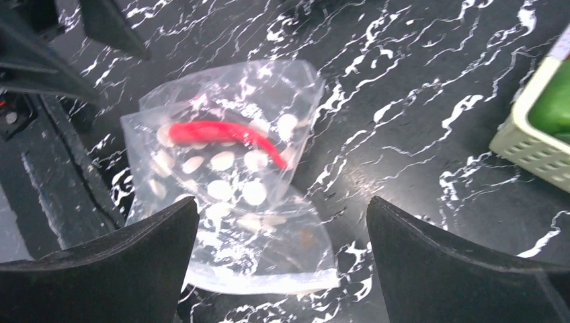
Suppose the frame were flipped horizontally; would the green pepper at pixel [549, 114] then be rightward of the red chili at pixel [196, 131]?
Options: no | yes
no
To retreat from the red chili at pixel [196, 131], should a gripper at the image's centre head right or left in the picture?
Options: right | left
right
